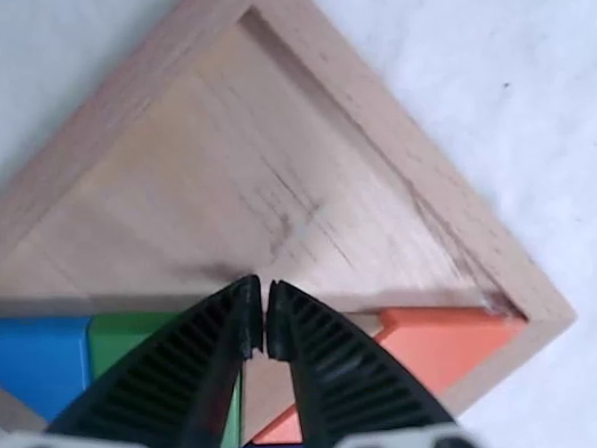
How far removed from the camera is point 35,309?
115 millimetres

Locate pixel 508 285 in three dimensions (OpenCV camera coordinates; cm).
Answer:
(5.0, 1.5, 12.3)

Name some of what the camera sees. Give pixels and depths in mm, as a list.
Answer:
- tray (92, 136): 104 mm

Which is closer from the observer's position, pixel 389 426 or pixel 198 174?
pixel 389 426

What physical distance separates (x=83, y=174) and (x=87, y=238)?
0.014m

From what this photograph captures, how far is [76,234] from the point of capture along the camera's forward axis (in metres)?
0.112

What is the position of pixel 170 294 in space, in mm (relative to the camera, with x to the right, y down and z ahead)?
(-30, 16, 119)

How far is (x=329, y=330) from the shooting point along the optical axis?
0.103 m

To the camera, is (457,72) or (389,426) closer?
(389,426)

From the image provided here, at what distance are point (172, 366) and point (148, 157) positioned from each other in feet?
0.143

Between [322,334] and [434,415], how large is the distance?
0.026 meters

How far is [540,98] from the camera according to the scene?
0.390ft

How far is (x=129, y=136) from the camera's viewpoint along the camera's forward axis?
0.107m

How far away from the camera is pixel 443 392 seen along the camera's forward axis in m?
0.129

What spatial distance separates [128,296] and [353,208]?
56 millimetres

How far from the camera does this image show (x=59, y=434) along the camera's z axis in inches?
3.06

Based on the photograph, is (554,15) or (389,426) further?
(554,15)

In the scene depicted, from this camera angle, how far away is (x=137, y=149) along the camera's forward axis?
10.8cm
